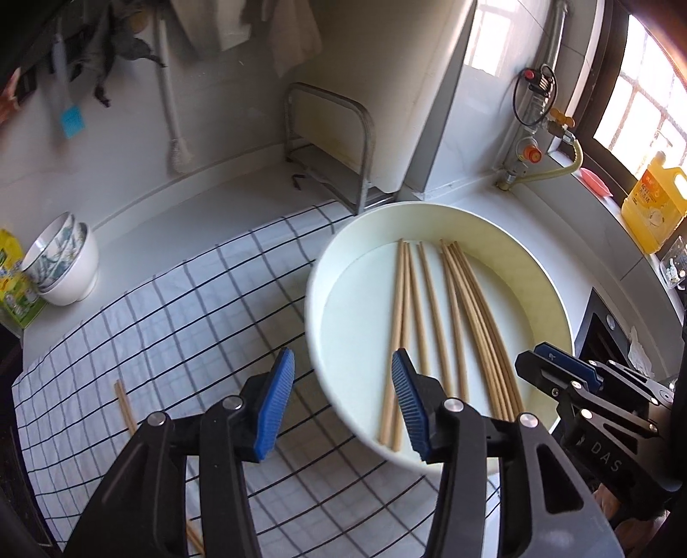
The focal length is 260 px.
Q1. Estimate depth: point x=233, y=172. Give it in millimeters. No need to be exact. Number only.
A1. 416

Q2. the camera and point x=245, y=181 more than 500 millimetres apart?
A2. No

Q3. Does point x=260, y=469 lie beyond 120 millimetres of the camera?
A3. Yes

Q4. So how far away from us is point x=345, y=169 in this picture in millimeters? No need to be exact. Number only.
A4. 419

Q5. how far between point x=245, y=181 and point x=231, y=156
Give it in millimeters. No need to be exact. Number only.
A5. 56

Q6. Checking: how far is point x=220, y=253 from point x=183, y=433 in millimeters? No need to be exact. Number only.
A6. 266

